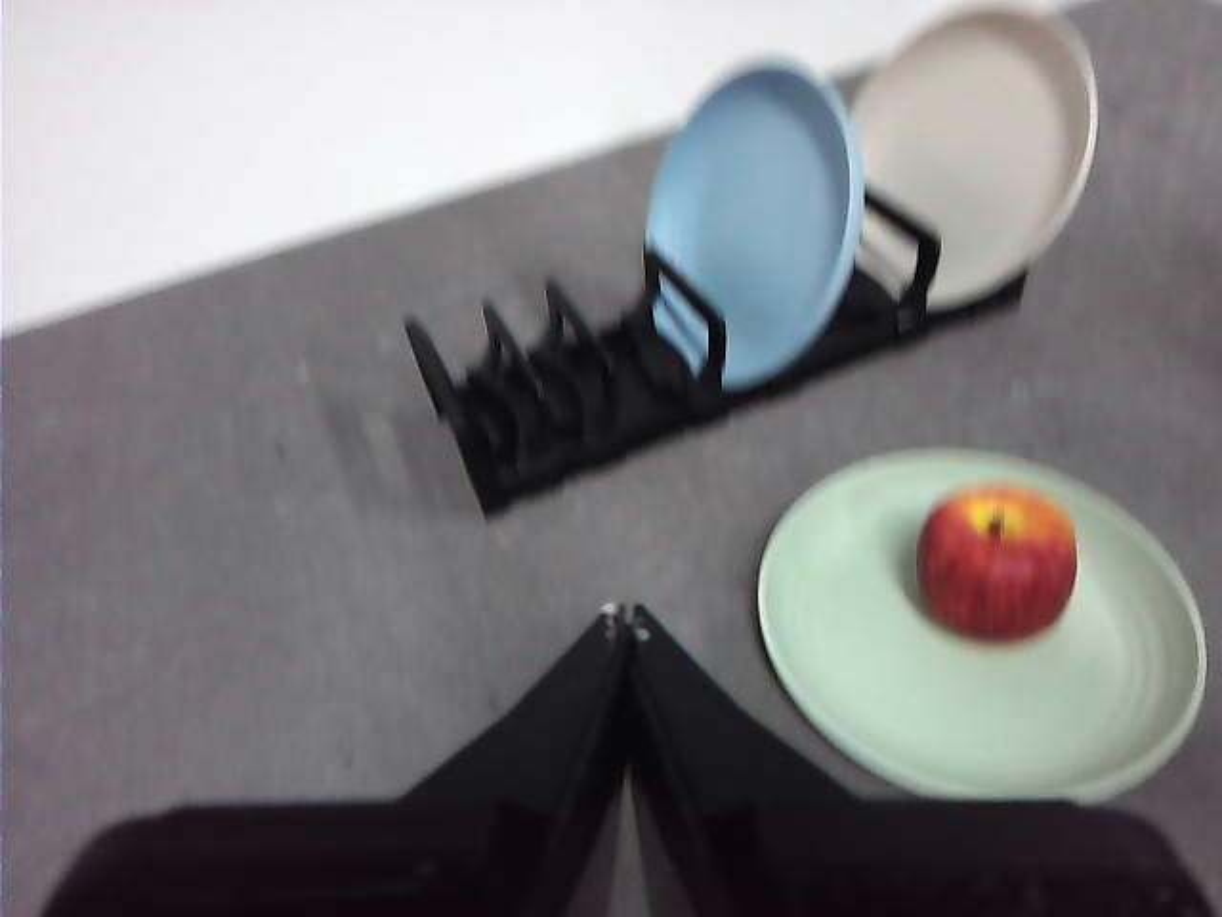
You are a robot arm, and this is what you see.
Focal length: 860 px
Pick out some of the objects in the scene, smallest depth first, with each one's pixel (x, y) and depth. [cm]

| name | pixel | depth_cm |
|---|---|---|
| light green plate | [1085, 709] | 39.6 |
| red apple | [997, 560] | 39.9 |
| black dish rack | [524, 421] | 55.6 |
| blue plate | [757, 201] | 56.1 |
| beige plate | [984, 127] | 58.0 |

